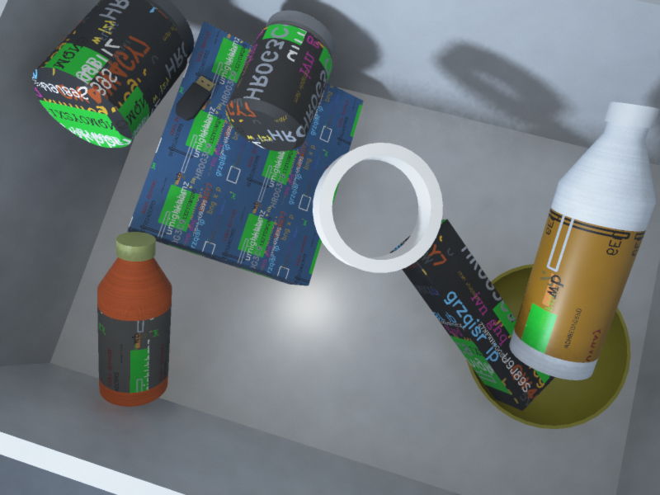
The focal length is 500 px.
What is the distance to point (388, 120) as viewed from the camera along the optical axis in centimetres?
55.6

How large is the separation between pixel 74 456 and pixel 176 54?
30.6cm

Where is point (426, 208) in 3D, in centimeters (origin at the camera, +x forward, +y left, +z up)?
(38.3, -7.4, 3.0)

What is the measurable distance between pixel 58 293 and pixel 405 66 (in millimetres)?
413

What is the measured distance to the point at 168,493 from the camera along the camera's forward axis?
291 millimetres

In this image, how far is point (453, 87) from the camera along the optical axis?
19.58 inches

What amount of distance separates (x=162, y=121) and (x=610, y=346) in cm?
52.0

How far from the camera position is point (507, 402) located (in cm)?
44.2

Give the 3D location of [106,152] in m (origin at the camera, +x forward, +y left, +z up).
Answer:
(0.523, 0.233, 0.099)

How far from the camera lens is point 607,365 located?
1.544 ft

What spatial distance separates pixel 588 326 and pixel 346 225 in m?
0.257

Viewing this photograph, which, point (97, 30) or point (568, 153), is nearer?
point (97, 30)

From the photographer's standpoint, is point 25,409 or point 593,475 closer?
point 25,409

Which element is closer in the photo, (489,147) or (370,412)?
(370,412)

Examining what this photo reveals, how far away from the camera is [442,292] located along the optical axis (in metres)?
0.407

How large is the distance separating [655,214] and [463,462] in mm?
322

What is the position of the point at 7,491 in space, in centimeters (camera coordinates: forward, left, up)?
(117.4, 75.5, -57.0)

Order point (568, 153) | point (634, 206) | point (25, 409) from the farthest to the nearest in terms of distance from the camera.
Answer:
1. point (568, 153)
2. point (25, 409)
3. point (634, 206)

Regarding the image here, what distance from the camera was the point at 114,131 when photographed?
15.24 inches

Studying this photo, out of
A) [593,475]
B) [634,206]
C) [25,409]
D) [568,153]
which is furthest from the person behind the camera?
[568,153]

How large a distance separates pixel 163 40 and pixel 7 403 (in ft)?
0.970

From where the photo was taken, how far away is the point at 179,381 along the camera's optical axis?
517 mm

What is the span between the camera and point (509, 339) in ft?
1.391
